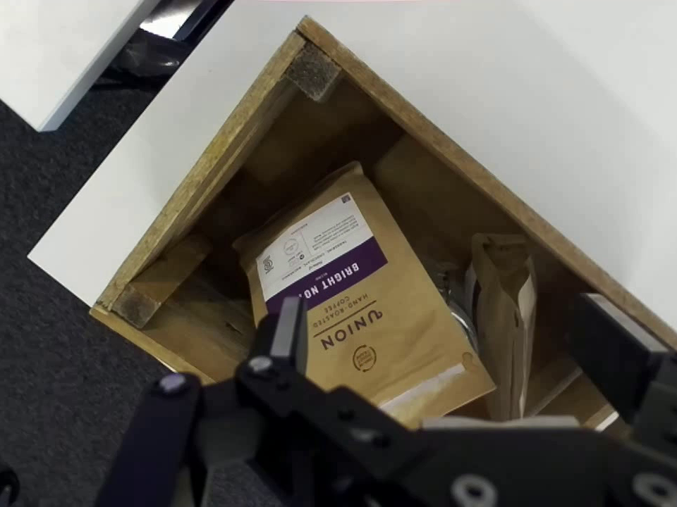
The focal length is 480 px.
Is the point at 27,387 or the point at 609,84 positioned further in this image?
the point at 27,387

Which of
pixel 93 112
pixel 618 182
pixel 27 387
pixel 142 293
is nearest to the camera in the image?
pixel 142 293

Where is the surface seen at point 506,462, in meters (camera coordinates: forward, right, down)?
(0.082, 0.029, 0.036)

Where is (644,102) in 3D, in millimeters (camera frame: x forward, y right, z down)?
(390, 248, -123)

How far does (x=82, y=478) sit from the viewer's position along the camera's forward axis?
1.502 meters

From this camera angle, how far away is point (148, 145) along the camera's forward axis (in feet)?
1.343

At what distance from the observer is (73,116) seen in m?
1.172

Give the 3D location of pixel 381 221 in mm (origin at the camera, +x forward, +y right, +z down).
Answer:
(346, 31, -23)

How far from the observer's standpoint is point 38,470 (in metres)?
1.497

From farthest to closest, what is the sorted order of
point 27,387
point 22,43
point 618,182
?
1. point 27,387
2. point 618,182
3. point 22,43

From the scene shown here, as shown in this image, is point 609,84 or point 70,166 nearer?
point 609,84

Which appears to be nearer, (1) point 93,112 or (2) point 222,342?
(2) point 222,342

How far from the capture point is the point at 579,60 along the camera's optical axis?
382mm

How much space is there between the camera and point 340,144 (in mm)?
402

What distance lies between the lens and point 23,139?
1190 millimetres

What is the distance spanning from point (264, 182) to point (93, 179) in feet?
0.489

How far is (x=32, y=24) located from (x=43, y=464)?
5.066 ft

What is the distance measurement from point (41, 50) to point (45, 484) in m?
1.591

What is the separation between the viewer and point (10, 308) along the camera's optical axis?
132.9cm

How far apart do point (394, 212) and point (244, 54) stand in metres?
0.178

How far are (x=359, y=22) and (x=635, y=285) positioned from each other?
0.334 metres

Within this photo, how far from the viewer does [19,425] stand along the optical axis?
1.447 metres

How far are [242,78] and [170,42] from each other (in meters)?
0.089
